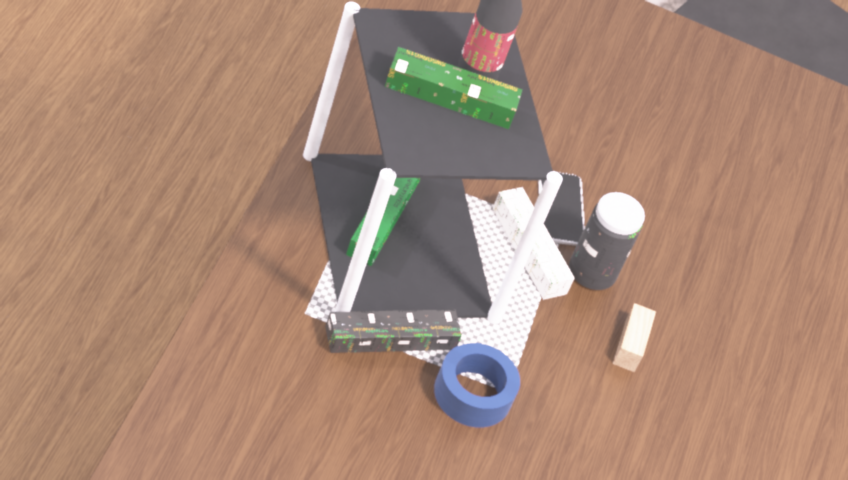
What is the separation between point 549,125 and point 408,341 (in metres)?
0.56

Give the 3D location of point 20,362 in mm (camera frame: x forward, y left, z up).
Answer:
(3648, 737, -224)

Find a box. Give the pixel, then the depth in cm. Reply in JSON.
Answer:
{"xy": [453, 88], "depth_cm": 275.3}

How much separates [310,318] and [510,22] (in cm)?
53.3

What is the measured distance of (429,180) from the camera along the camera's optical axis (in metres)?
3.13

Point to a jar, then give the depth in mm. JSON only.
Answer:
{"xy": [606, 241], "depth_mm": 2980}

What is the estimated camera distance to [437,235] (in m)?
3.06

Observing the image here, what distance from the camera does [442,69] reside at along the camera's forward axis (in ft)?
9.09

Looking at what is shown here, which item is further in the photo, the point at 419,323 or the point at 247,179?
the point at 247,179

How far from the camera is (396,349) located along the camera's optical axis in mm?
2901

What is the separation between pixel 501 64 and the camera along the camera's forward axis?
2.79m

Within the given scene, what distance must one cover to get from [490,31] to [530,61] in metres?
0.64

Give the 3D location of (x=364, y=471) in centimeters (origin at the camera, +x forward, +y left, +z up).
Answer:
(276.2, 8.2, -32.0)

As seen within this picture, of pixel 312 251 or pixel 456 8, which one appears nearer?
pixel 312 251

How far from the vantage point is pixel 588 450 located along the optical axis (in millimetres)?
2875

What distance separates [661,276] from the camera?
312.2cm

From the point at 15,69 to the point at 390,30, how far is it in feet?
4.83

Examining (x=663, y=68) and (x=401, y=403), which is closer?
(x=401, y=403)

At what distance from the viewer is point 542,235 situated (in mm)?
3060
